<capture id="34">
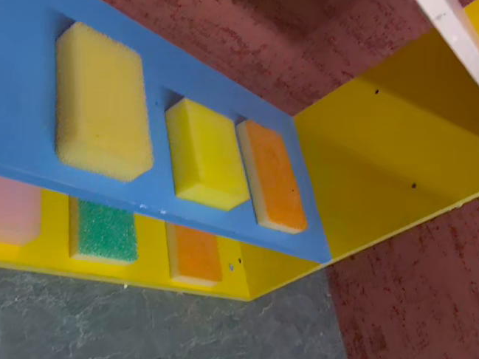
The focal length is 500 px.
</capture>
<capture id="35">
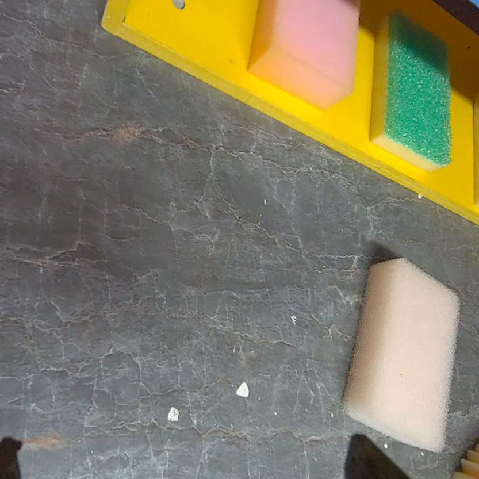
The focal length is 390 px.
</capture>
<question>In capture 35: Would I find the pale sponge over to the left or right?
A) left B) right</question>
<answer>B</answer>
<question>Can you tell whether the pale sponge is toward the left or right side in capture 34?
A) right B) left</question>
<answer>B</answer>
